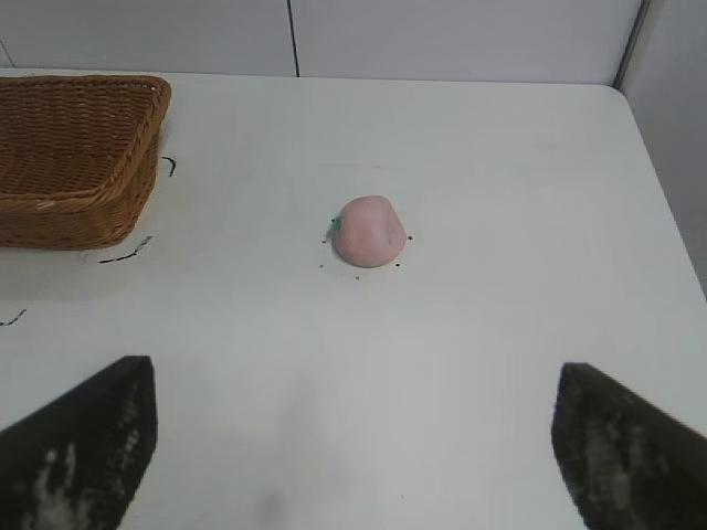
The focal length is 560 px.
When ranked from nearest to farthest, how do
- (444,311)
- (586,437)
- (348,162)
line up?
(586,437), (444,311), (348,162)

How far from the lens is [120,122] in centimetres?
57.6

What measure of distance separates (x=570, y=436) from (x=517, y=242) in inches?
15.63

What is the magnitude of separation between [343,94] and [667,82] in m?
0.352

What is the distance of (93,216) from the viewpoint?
1.484ft

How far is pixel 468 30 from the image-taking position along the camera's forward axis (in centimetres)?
64.5

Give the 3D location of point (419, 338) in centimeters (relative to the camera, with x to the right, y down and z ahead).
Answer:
(4.7, 6.5, 42.7)

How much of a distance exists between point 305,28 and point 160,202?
0.901 feet

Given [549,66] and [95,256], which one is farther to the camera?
[549,66]

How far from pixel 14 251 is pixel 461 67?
50.9 centimetres

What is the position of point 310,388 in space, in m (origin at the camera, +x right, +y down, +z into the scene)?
(-0.032, 0.095, 0.399)

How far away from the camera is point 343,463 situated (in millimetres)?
360

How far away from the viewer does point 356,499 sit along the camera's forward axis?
34.4cm

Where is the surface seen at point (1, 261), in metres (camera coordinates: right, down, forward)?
(-0.303, 0.007, 0.489)

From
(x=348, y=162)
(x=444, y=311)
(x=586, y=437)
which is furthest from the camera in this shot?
(x=348, y=162)

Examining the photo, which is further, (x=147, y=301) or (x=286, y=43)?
(x=286, y=43)

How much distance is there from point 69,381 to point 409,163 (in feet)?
1.178

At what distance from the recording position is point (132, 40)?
69.0cm

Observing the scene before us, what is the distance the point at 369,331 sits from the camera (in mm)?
432

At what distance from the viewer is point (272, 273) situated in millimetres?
475

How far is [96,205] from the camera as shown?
43.9 centimetres

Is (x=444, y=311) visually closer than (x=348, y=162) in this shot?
Yes

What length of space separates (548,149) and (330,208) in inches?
9.44
